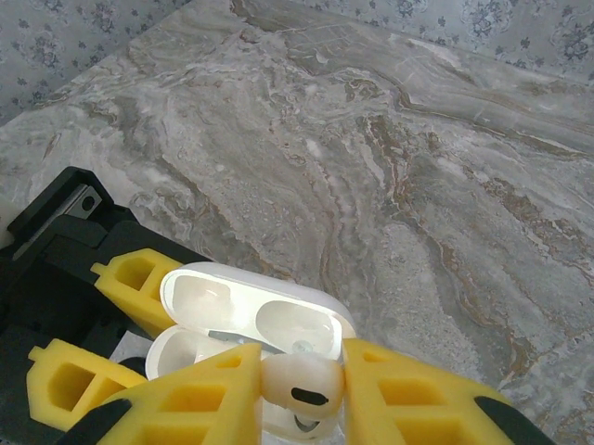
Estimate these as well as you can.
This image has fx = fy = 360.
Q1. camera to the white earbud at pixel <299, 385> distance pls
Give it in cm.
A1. Around 8.2 centimetres.

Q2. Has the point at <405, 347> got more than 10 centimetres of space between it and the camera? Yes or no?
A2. yes

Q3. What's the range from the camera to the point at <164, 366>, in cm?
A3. Approximately 11.0 centimetres.

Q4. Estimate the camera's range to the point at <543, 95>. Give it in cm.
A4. Roughly 43.3 centimetres from the viewpoint.

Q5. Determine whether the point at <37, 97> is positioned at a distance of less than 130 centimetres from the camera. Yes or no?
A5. yes

